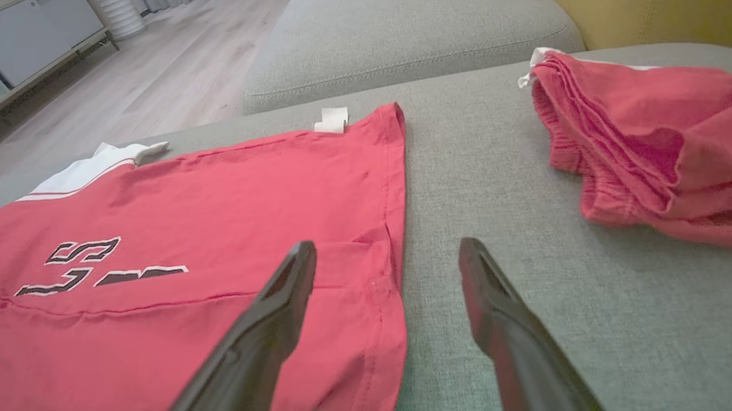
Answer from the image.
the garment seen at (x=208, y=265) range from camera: 234 mm
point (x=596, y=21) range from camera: 495 mm
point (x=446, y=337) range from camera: 168 mm
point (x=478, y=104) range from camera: 314 mm
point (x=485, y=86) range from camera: 344 mm
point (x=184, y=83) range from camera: 1729 mm
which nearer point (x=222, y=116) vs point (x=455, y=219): point (x=455, y=219)
